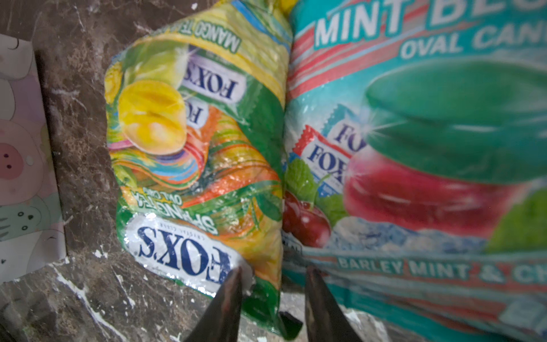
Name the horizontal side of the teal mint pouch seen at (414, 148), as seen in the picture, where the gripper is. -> left
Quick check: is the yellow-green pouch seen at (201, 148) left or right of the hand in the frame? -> left
